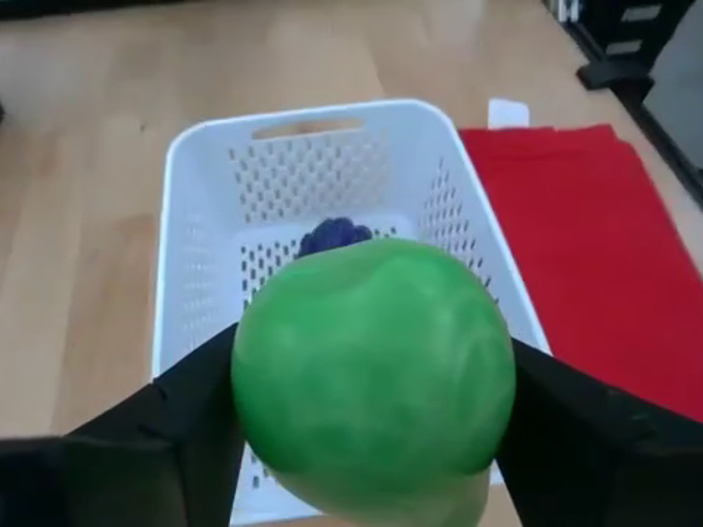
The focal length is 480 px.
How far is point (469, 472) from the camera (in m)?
0.07
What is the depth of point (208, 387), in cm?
7.5
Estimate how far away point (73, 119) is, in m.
0.38
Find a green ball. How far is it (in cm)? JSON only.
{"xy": [374, 366], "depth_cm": 7.0}
